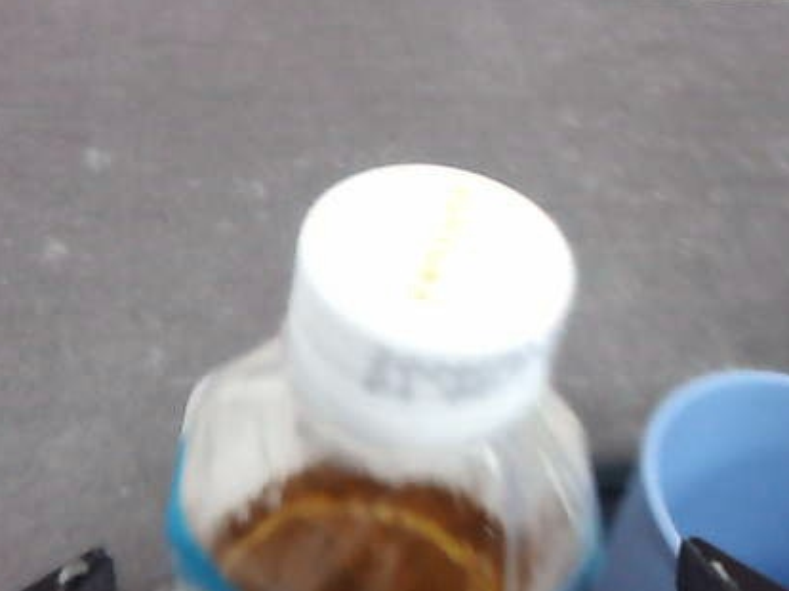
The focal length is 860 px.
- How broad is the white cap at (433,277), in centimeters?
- 3 cm
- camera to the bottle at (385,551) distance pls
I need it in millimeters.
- 116 mm
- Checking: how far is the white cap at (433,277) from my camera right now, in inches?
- 4 in
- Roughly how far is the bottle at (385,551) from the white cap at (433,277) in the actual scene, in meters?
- 0.04 m
